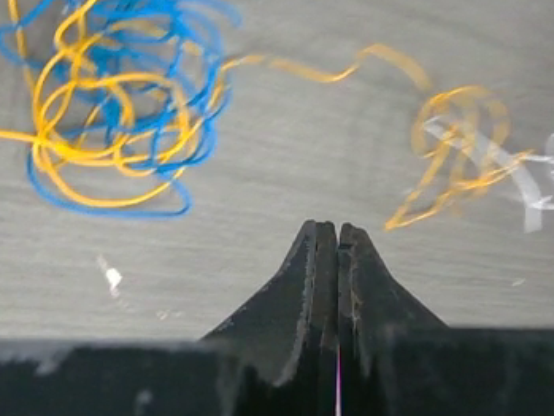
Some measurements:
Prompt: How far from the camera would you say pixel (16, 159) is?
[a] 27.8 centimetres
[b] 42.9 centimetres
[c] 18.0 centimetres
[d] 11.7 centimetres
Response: a

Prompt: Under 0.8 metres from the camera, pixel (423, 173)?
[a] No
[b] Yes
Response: b

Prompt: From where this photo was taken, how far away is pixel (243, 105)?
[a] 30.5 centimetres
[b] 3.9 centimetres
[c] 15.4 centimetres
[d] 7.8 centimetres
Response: a

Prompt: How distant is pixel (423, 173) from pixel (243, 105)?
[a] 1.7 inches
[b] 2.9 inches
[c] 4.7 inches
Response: c

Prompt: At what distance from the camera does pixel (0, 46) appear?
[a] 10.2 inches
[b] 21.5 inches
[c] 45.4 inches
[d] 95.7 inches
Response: a

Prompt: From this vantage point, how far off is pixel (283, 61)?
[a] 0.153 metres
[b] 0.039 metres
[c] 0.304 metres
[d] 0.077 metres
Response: c

